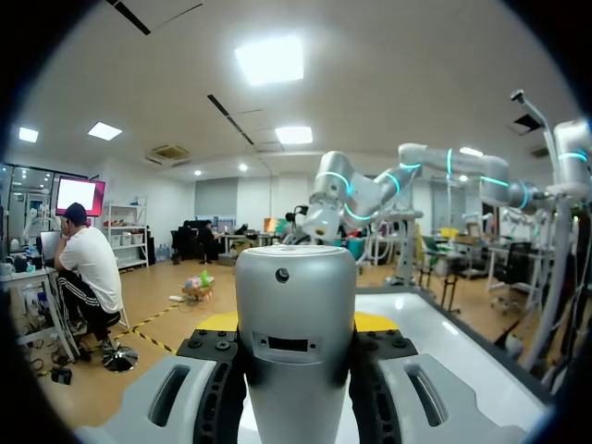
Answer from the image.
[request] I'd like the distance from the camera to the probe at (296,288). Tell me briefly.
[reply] 0.07 m from the camera.
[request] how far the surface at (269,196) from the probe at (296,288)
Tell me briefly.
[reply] Around 5.29 m.
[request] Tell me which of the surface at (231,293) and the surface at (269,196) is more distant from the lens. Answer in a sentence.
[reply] It's the surface at (269,196).
